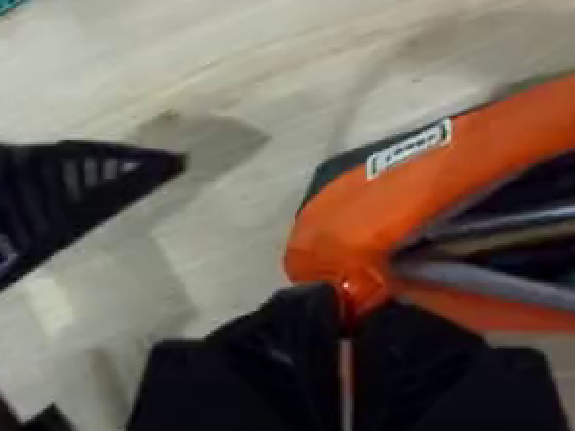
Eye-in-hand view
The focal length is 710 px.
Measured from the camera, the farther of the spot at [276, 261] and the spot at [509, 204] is the spot at [276, 261].
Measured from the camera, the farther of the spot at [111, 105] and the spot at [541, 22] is the spot at [111, 105].
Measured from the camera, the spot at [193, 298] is 36.4 cm away.
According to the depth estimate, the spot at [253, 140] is 34.7 cm from the camera.
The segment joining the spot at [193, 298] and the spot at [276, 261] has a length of 4.9 cm.
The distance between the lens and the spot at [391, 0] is 32.3 cm.
